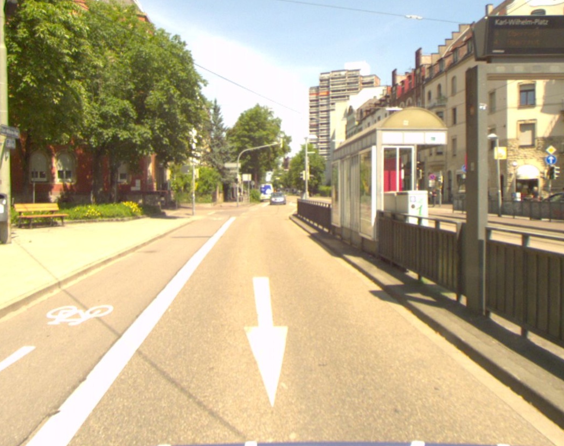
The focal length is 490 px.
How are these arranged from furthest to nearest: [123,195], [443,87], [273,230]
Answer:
[443,87], [123,195], [273,230]

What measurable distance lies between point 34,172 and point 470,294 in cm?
3889

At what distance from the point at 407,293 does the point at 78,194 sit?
37242 mm

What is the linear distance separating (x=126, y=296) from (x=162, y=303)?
821mm

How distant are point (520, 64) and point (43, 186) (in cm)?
3886

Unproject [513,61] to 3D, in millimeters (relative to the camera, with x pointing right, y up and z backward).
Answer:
(2389, 1691, -5224)

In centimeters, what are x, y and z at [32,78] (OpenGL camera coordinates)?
(-856, 494, -1608)

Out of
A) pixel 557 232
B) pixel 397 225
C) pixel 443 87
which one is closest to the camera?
pixel 397 225

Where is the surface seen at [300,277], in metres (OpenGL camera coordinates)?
(0.31, -0.99, -9.29)

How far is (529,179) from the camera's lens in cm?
4398

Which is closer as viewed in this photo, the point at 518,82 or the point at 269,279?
the point at 518,82

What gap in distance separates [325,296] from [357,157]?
4643 mm

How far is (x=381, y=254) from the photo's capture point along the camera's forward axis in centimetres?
949

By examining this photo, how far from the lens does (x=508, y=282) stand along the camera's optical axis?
4.79 metres

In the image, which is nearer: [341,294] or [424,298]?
[424,298]

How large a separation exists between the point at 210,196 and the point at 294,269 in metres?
40.4

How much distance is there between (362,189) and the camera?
10.7 meters

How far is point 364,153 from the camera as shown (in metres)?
10.7

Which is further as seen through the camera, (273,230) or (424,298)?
(273,230)

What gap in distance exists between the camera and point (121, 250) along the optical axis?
12771 millimetres

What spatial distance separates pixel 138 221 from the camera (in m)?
23.4

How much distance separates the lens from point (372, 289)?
7958 mm

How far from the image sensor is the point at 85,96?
2063 cm
